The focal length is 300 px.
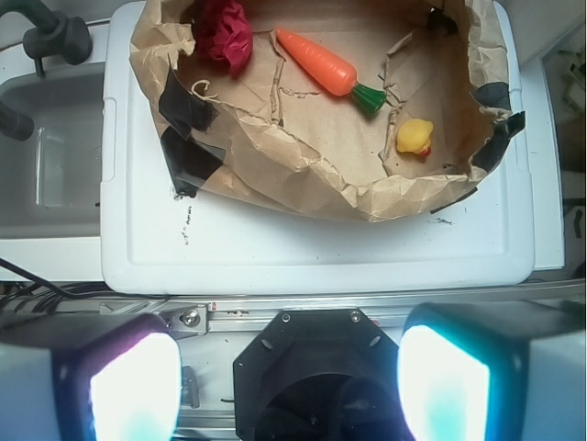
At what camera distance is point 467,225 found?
28.1 centimetres

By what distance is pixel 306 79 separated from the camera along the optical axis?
0.950 feet

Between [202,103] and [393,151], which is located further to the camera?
[393,151]

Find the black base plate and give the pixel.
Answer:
(312,368)

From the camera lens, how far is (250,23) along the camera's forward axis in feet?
0.949

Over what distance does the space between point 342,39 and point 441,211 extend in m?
0.194

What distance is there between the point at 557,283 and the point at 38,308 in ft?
1.794

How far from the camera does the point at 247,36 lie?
0.850ft

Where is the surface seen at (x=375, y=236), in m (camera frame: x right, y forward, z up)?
(0.091, 0.285, -0.011)

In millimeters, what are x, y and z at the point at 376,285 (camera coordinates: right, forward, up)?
(92, 283, -56)

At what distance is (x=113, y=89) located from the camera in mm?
306

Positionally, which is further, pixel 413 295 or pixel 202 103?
pixel 413 295

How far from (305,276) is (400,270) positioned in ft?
0.292

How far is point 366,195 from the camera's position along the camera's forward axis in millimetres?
184

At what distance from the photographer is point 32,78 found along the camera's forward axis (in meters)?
0.334

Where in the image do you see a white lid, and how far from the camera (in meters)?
(303, 249), 0.288 meters

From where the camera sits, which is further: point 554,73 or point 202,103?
point 554,73

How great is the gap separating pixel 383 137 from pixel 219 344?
25.4cm

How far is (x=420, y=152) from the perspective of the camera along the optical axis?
0.872ft
